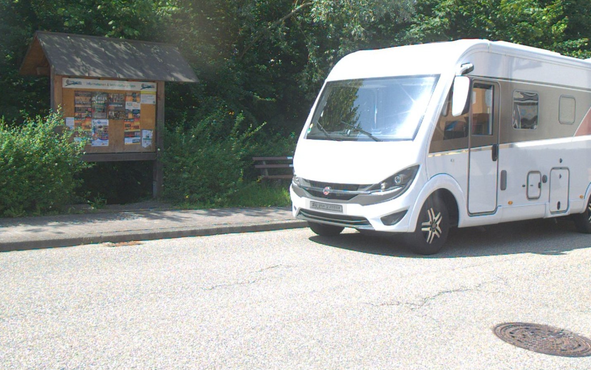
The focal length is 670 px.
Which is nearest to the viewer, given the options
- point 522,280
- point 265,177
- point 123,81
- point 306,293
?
point 306,293

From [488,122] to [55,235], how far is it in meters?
5.77

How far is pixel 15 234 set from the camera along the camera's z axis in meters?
8.25

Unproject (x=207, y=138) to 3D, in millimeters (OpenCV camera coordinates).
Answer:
(-1858, -939, 14126)

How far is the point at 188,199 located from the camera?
11.7 meters

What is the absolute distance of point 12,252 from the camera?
25.3ft

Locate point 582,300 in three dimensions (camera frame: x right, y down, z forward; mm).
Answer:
(2803, 1071, 6574)

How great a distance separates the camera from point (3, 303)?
5482mm

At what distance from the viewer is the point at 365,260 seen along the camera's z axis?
7.85 meters

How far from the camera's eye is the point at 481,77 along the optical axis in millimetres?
8688

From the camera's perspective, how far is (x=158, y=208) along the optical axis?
11070mm

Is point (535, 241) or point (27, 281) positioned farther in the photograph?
point (535, 241)

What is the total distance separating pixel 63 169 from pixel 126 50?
8.50ft

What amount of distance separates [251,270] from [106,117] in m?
5.40

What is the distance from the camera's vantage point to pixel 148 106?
465 inches

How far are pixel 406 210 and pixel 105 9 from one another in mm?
6427

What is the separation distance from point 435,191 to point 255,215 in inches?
135

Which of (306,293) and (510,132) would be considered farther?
(510,132)

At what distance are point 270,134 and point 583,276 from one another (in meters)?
11.0

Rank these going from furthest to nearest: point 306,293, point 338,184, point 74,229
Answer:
point 338,184 → point 74,229 → point 306,293

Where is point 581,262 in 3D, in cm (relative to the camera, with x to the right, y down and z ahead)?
(359, 92, 844)

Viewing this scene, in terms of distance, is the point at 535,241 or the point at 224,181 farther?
the point at 224,181

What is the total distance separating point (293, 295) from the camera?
241 inches
